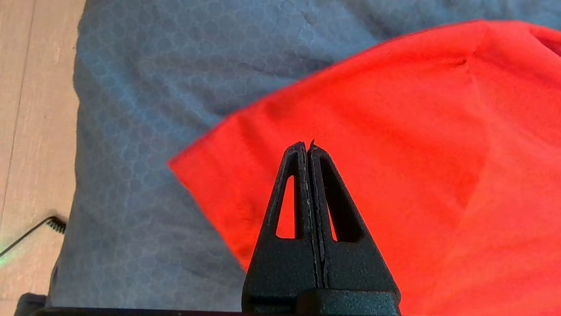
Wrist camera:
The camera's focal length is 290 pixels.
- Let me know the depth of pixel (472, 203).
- Roughly 178 mm.
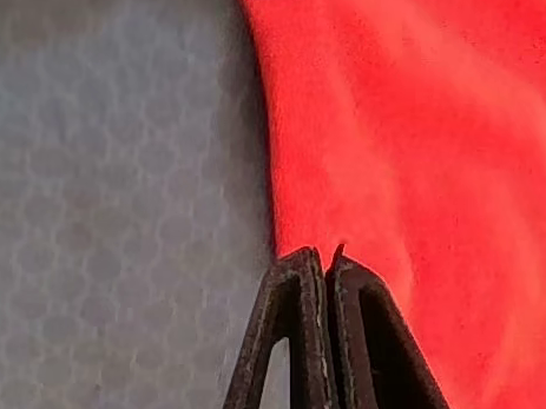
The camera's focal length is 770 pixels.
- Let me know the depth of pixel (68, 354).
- Roughly 156 mm.
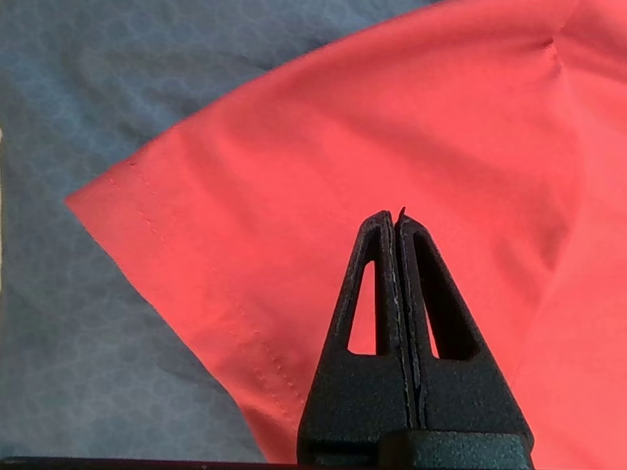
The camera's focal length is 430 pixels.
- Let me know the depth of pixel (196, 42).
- Roughly 142 mm.
